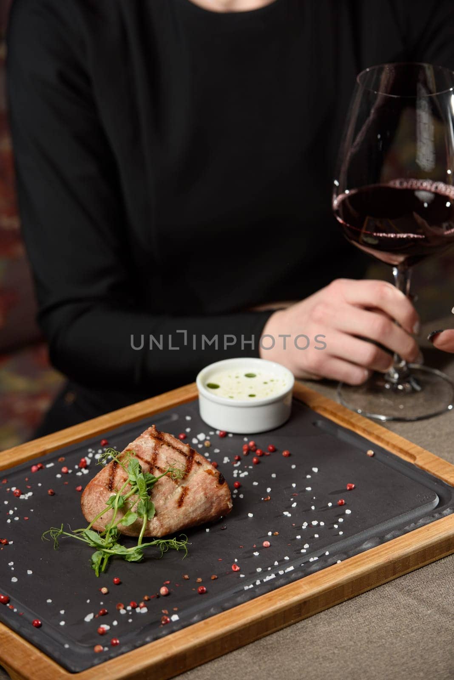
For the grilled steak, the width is 7.5 centimetres.
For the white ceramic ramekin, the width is 7.1 centimetres.
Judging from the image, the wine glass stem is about 9.8 centimetres long.
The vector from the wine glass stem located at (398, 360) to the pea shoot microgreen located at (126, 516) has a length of 31.2 centimetres.
